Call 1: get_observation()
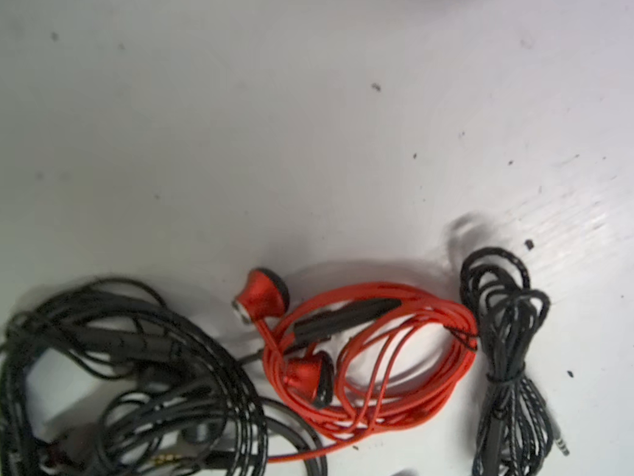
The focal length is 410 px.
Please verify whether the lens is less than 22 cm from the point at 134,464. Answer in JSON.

{"value": true}

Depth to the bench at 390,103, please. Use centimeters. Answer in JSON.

{"value_cm": 11.4}

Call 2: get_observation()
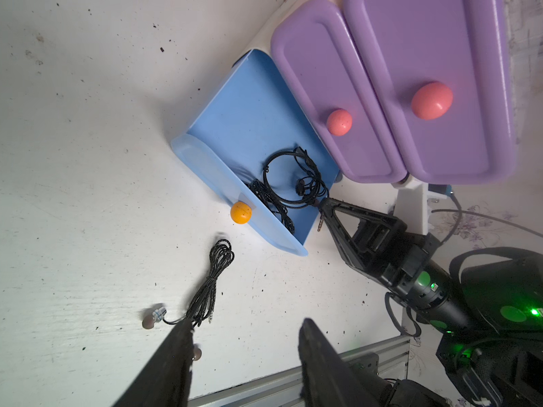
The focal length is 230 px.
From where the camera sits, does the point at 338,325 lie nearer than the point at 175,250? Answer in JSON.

{"value": false}

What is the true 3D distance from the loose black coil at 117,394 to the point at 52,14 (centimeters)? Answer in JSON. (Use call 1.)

{"value_cm": 10.1}

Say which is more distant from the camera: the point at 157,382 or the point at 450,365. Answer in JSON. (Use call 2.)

{"value": "point at 450,365"}

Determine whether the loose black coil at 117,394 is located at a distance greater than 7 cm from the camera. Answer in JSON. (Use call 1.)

{"value": true}

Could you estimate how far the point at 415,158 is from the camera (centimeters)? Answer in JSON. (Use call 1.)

{"value_cm": 11.7}

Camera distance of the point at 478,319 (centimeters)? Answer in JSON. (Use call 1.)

{"value_cm": 12.1}

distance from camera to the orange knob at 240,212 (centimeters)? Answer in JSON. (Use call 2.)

{"value_cm": 23.0}

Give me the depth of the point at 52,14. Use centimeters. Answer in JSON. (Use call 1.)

{"value_cm": 11.6}

